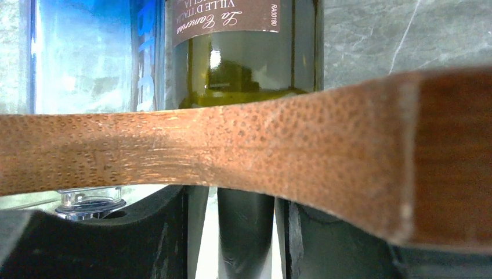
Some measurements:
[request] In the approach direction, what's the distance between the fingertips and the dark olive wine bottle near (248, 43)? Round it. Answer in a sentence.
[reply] Moving straight along its axis, the tool tip reaches the level of the dark olive wine bottle near (248, 43) after 1 cm.
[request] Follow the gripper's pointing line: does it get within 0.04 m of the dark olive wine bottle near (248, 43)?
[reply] No
